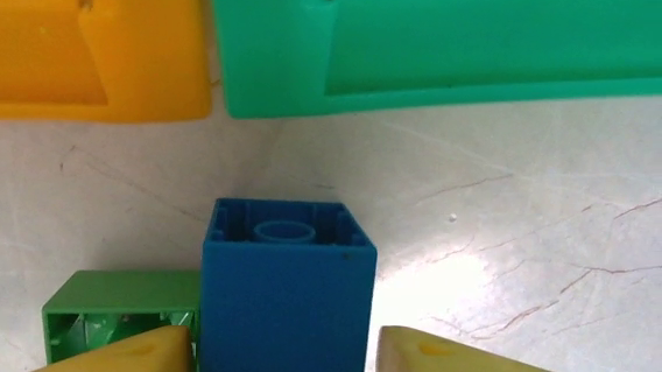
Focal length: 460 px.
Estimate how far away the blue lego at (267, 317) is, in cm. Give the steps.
Physical size ~ 3.1 cm
Edges: (202, 315), (368, 322)
Size in the image = sqrt((368 - 202)**2 + (322 - 315)**2) = 166 px
Distance = focal length * physical size / size in the image = 460 * 3.1 / 166 = 8.6 cm
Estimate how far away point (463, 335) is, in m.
0.123
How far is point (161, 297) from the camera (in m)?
0.101
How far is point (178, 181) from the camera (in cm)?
11.0
